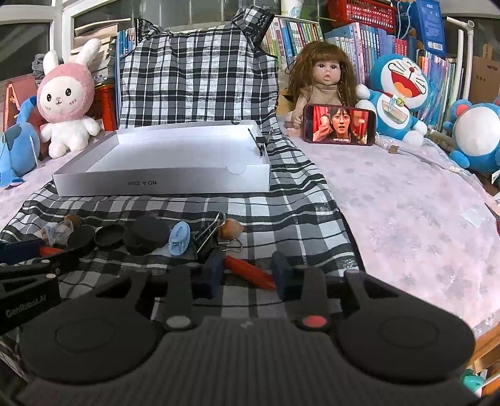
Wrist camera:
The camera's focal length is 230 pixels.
Measured against the doll seen at (x=322, y=75), the light blue clip seen at (x=179, y=237) falls to the left in the image.
Vertical direction of the phone seen at (x=325, y=123) from the light blue clip seen at (x=179, y=237) in the frame: up
Carrying the acorn seen at (x=231, y=230) to the doll seen at (x=322, y=75) means a horizontal move to the right in the frame.
In this photo, the way the light blue clip seen at (x=179, y=237) must go, left or right, to reach the phone seen at (x=325, y=123) is right.
The doll seen at (x=322, y=75) sits, compared with the shallow white box seen at (x=207, y=157), to the right in the photo.
depth from camera, the acorn seen at (x=231, y=230) vs the shallow white box seen at (x=207, y=157): closer
the acorn seen at (x=231, y=230) is the destination; in depth from the camera, the doll seen at (x=322, y=75) goes closer
The answer for where the acorn seen at (x=231, y=230) is vertically in the image relative to the shallow white box seen at (x=207, y=157) is down.
